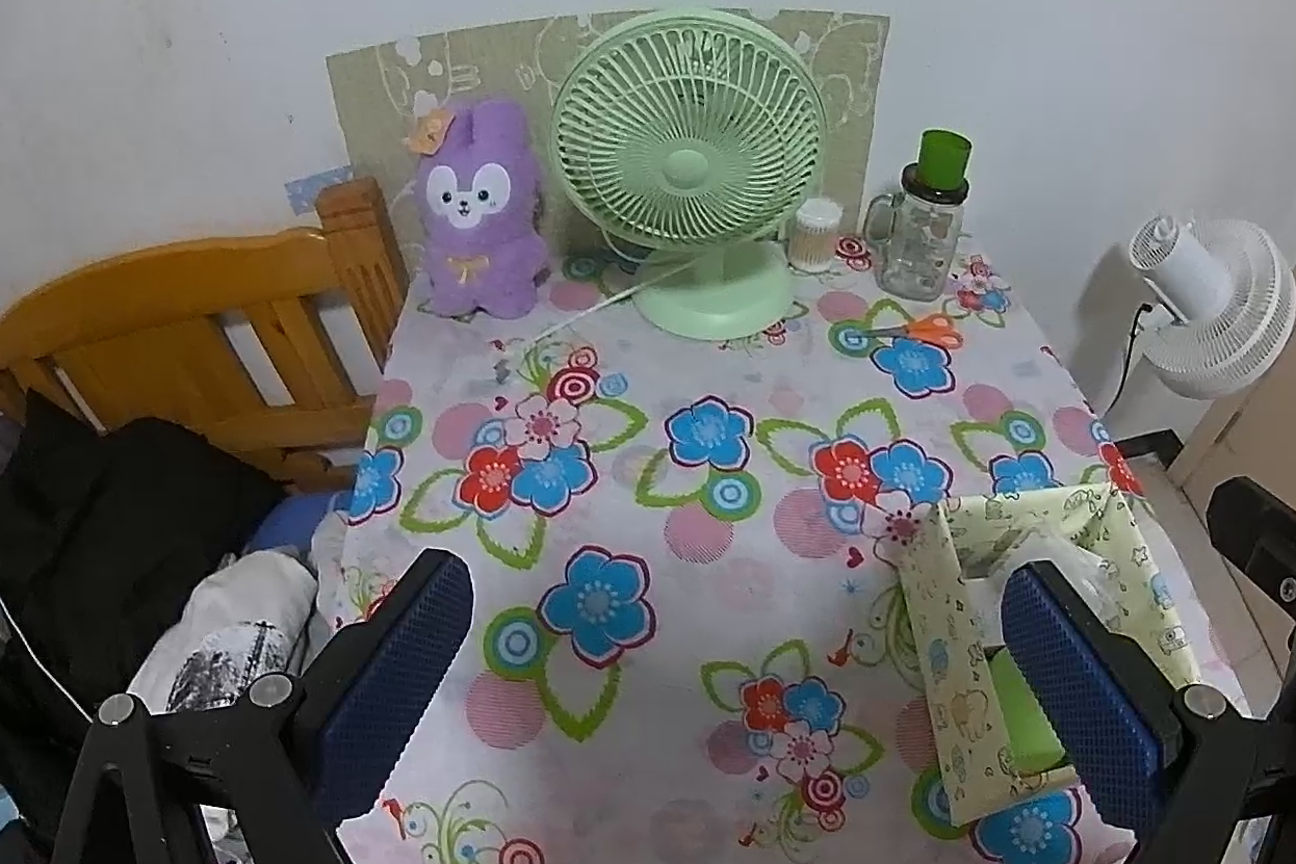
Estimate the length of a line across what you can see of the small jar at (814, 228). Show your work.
Real size ≈ 8.8 cm
Opposite edges: (805, 272), (821, 198)
Size in the image = √((821 − 805)² + (272 − 198)²) = 76 px
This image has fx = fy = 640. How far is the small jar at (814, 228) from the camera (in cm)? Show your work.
Distance = focal length × real size ÷ size in the image = 640 × 8.8 ÷ 76 = 74.1 cm
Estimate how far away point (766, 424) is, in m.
0.563
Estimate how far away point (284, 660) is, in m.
0.496
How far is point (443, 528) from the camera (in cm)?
47.0
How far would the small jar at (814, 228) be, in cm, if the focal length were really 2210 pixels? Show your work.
Distance = focal length × real size ÷ size in the image = 2210 × 8.8 ÷ 76 = 255.9 cm
